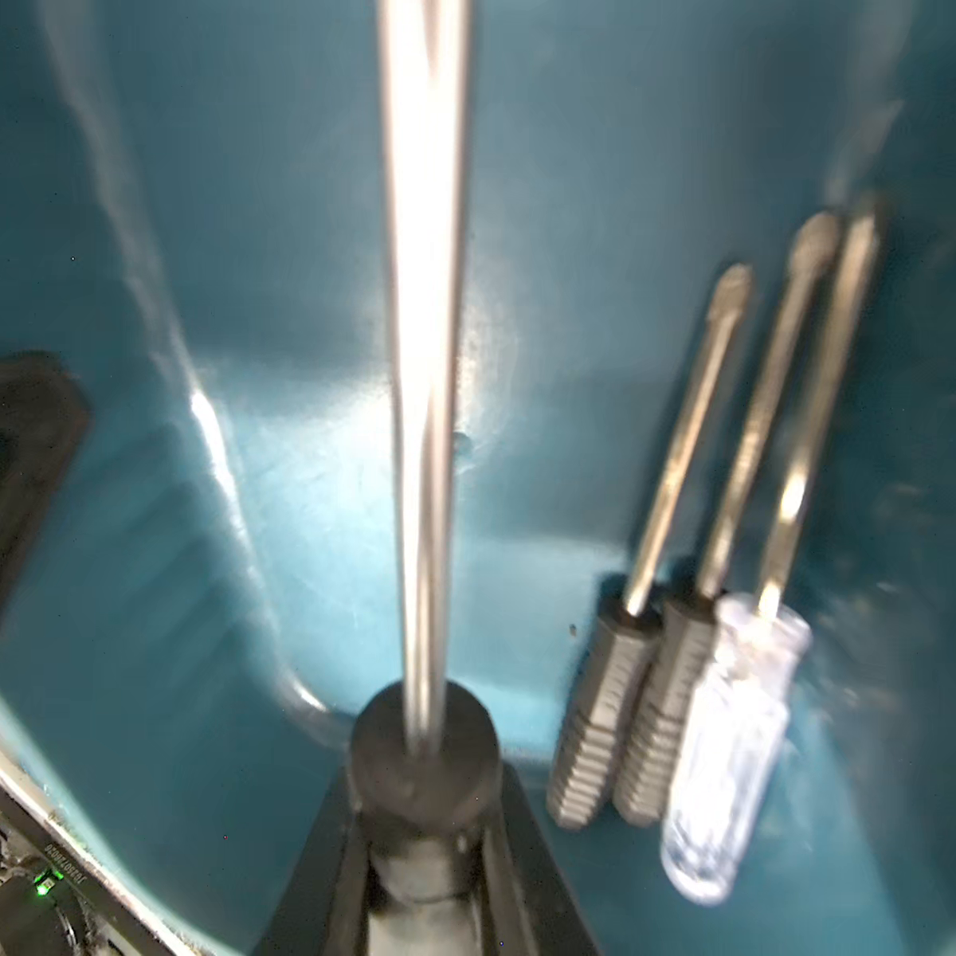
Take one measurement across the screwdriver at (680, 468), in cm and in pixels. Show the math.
Physical size ≈ 14.0 cm
Edge pixels: (561, 826), (748, 267)
Size in pixels = √((748 - 561)² + (826 - 267)²) = 589 px
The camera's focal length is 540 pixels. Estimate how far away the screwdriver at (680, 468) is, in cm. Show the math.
Distance from the camera = focal length · physical size / size in pixels = 540 · 14.0 / 589 = 12.8 cm
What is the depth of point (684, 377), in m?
0.10
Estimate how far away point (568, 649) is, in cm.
14.6
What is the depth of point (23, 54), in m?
0.08
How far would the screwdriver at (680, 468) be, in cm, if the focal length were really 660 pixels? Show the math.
Distance from the camera = focal length · physical size / size in pixels = 660 · 14.0 / 589 = 15.7 cm
